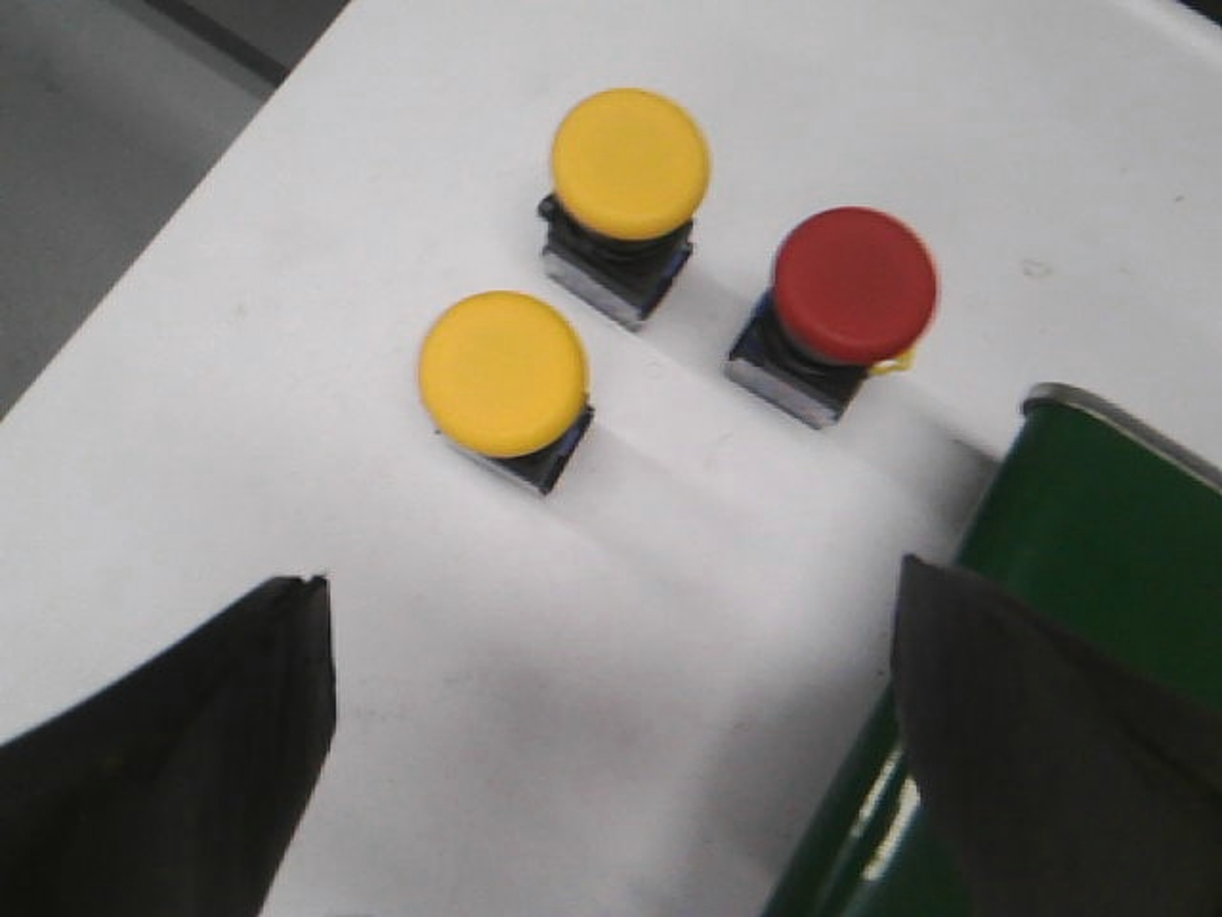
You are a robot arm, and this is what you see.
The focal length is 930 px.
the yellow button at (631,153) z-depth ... 22.2 cm
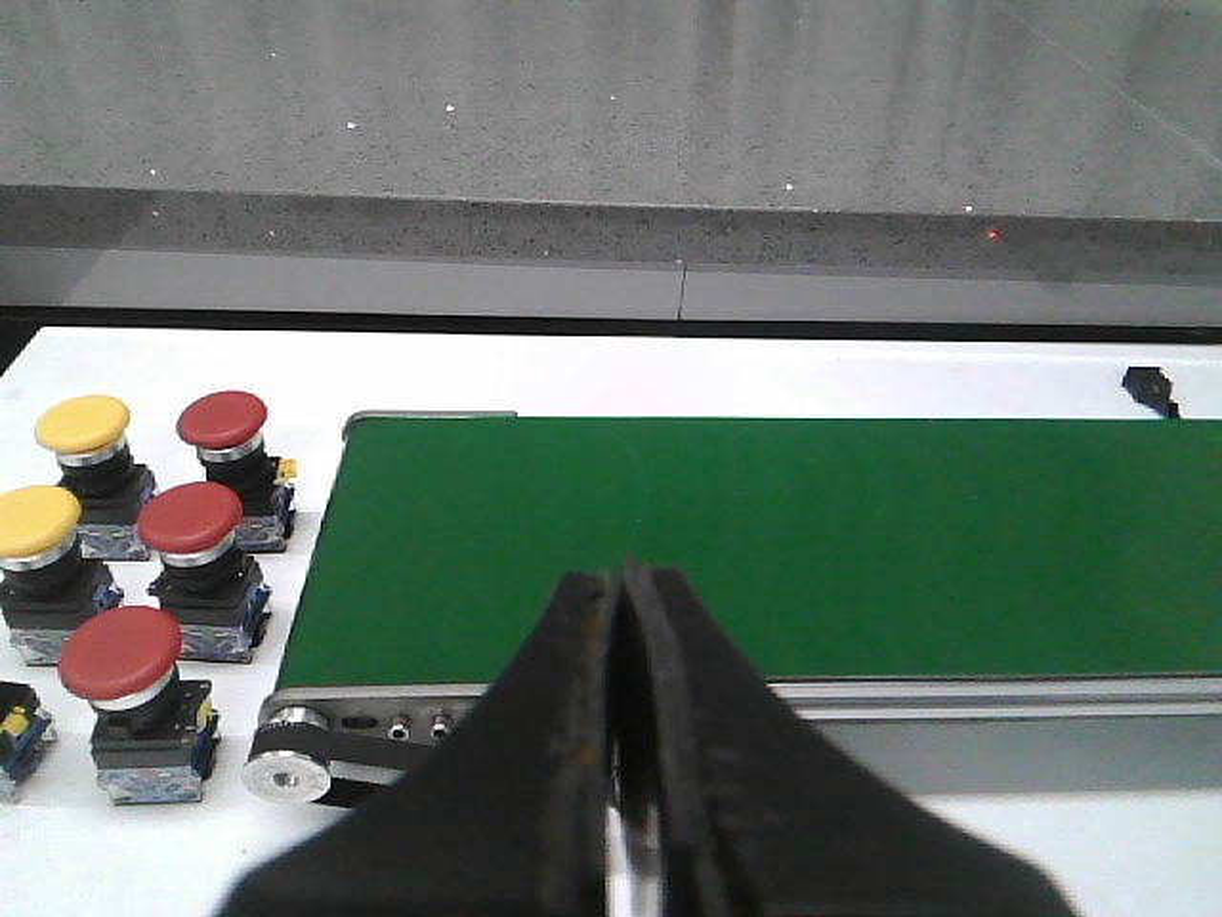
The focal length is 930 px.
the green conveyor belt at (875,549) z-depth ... 37.8 cm
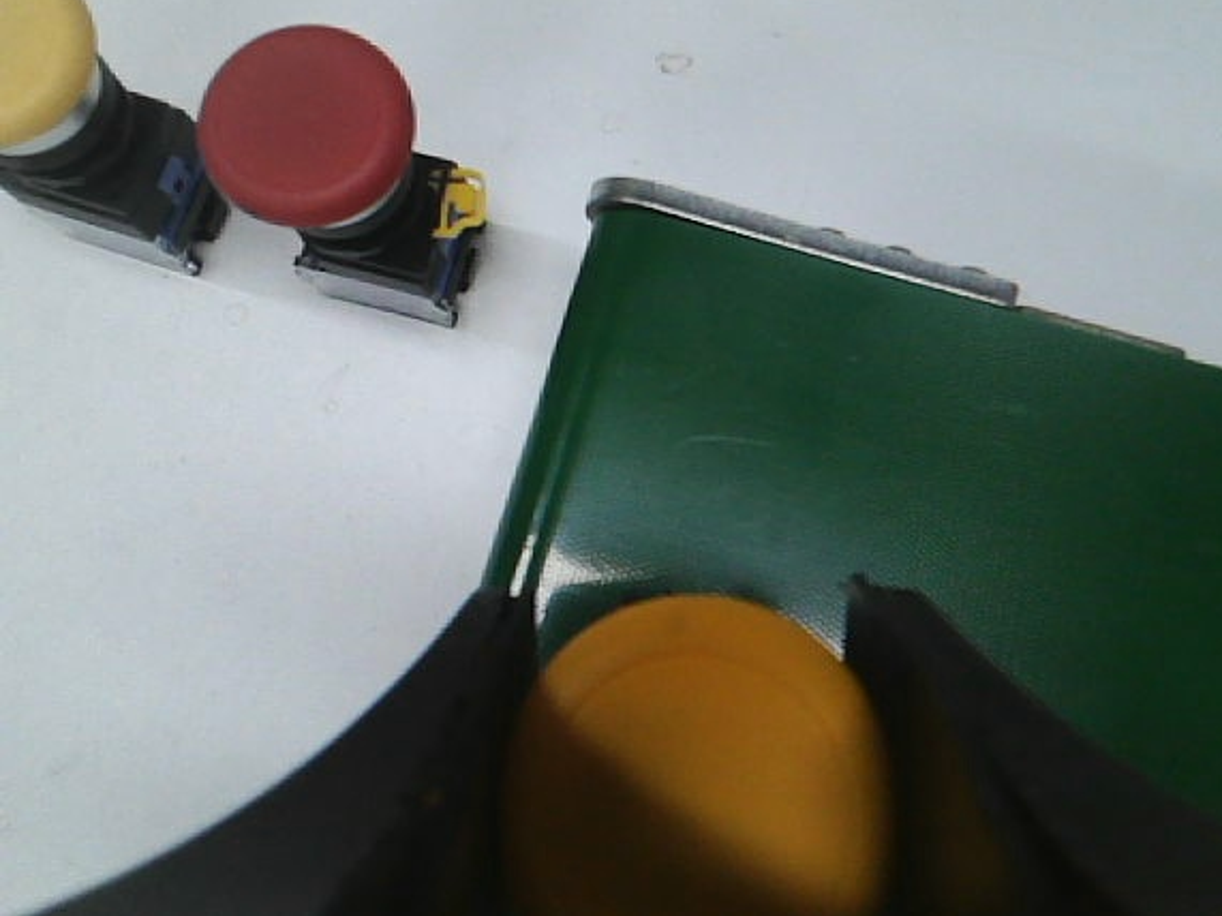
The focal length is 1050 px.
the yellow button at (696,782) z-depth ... 10.0 cm
